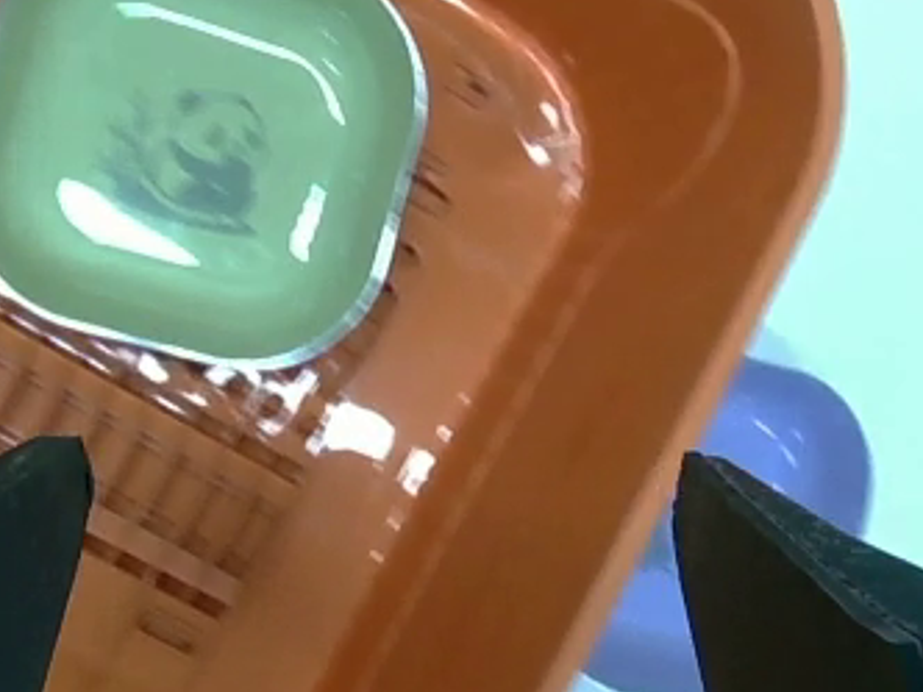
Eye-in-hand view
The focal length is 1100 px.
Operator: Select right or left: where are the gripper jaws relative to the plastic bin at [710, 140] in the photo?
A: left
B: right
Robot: A
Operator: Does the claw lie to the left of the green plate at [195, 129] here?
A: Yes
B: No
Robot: B
